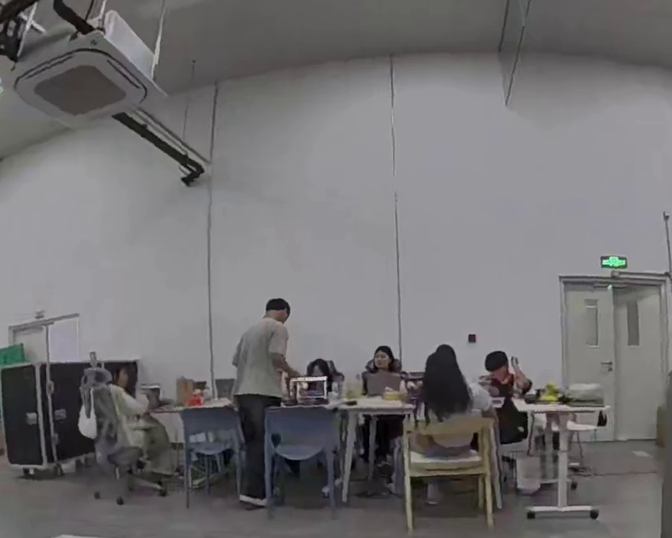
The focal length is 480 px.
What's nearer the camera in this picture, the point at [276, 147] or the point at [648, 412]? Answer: That would be the point at [648, 412].
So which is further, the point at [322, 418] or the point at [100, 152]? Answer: Looks like the point at [100, 152].
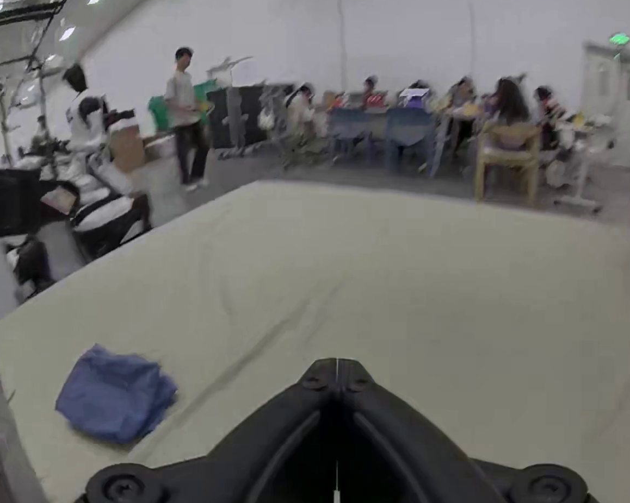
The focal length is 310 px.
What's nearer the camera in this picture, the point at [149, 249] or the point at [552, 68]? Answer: That would be the point at [149, 249].
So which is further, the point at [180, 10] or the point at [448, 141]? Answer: Looks like the point at [180, 10].
